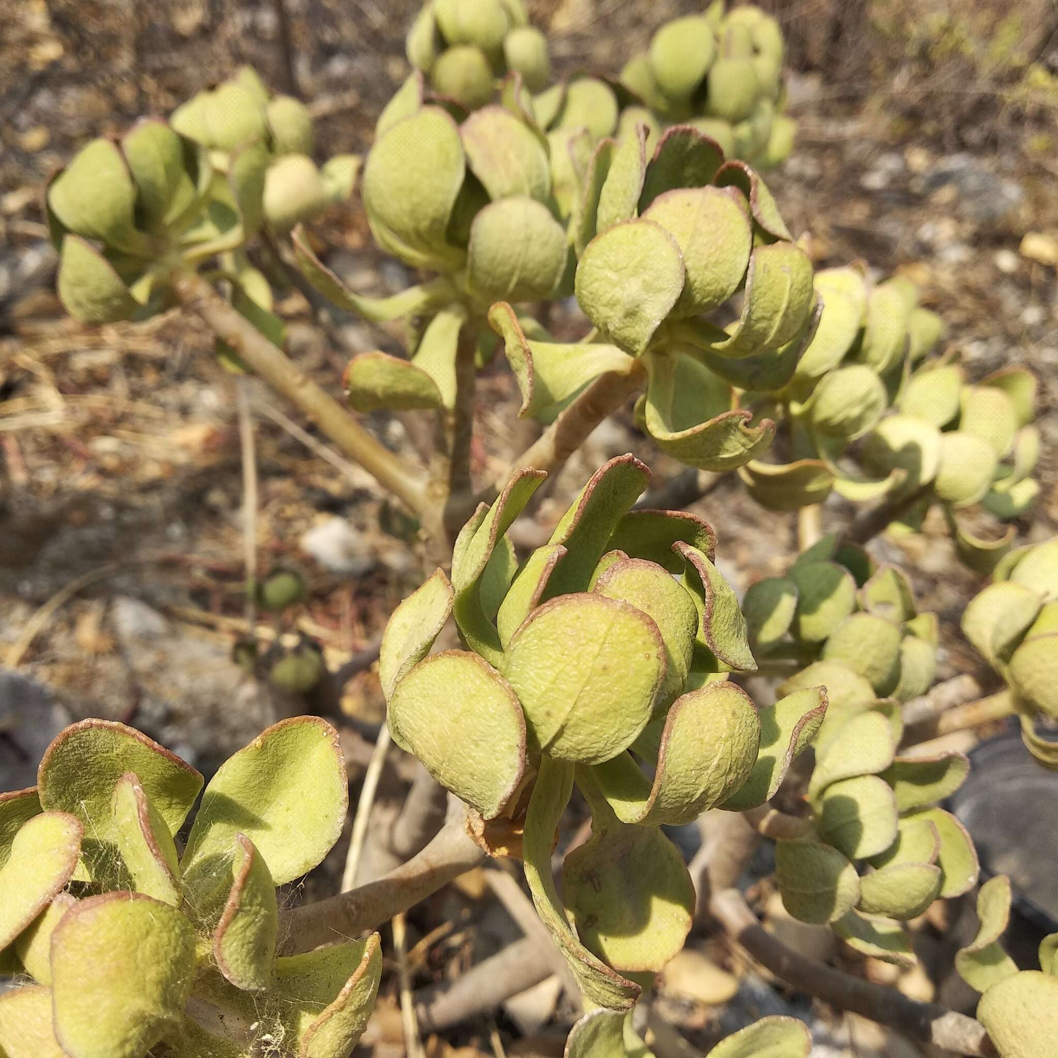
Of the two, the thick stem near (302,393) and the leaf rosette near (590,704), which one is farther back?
the thick stem
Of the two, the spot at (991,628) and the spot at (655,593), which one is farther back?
the spot at (991,628)
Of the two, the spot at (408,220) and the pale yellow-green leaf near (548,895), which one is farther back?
the spot at (408,220)
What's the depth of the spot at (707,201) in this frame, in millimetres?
approximately 411 mm
